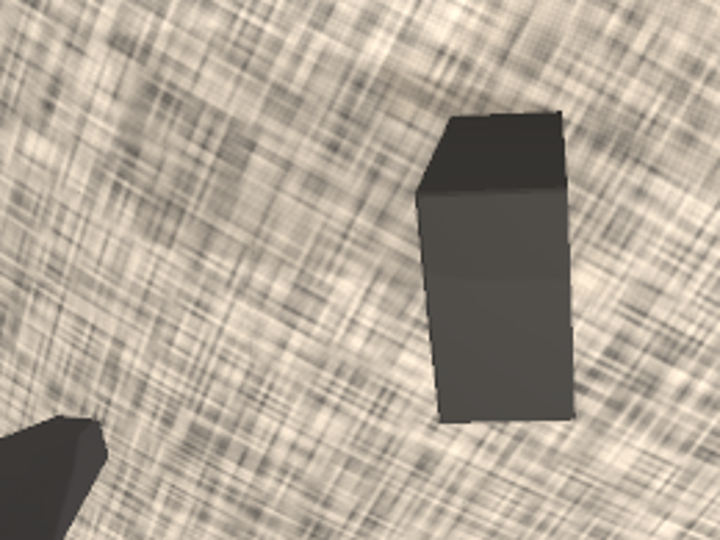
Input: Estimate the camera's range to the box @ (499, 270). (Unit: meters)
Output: 0.191 meters
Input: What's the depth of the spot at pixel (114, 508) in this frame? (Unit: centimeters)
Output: 35.5 centimeters
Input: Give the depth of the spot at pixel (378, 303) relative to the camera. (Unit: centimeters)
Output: 28.7 centimeters
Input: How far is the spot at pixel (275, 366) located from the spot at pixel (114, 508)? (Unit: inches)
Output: 4.5 inches
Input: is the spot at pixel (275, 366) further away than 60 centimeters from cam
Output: nope
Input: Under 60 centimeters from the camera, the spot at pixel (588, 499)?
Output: yep
